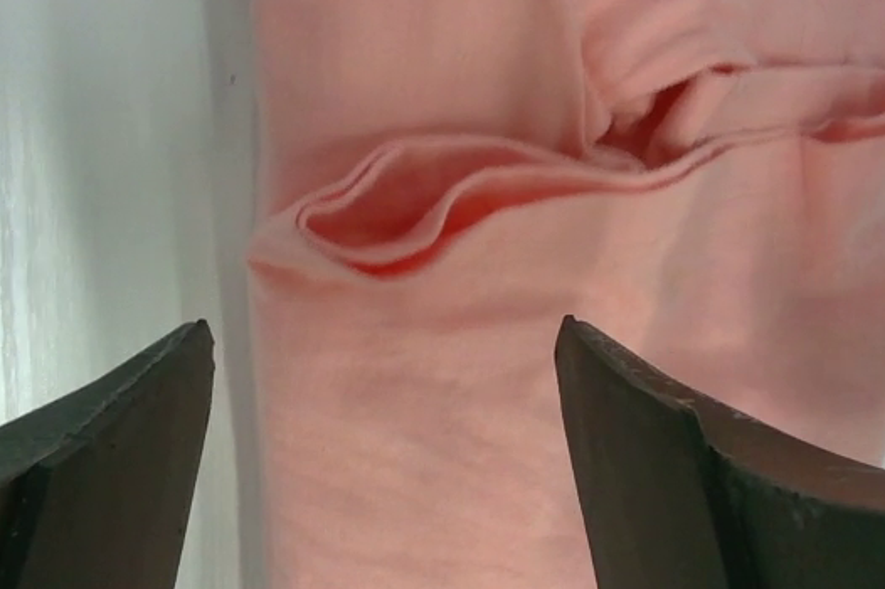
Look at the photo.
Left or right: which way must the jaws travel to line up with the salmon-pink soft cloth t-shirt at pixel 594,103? right
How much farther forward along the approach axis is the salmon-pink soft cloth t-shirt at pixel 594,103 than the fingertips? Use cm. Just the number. 6.9
